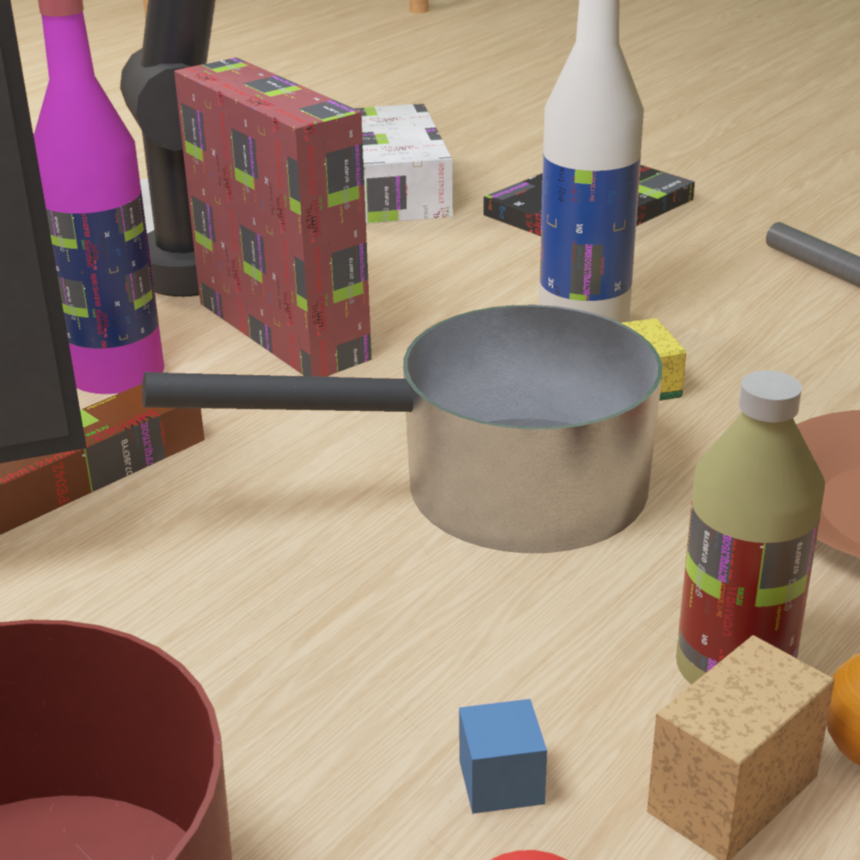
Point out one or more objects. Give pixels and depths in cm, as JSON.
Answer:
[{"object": "pot", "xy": [498, 384], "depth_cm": 100.8}]

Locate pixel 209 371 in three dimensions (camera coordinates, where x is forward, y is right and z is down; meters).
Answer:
(1.100, -0.175, -0.046)

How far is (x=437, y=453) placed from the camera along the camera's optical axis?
34.69 inches

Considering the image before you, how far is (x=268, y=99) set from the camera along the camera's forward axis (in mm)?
1031

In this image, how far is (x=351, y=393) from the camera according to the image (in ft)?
2.868

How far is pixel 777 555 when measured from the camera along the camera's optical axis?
71.5 centimetres

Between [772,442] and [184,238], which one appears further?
[184,238]

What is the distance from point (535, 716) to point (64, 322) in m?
0.345

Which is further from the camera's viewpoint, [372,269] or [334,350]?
[372,269]

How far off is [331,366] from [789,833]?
53.8 centimetres

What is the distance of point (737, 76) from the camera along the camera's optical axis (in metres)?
1.732

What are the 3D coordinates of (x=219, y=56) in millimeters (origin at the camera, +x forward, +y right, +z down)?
(1839, -280, -497)

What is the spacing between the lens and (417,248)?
1.298 meters

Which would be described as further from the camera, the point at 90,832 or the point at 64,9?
the point at 64,9

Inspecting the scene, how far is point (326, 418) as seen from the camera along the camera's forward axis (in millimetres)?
1037

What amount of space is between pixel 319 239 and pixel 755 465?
0.441m

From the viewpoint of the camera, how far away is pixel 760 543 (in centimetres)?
71.1

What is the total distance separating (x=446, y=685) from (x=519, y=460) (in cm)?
15.0
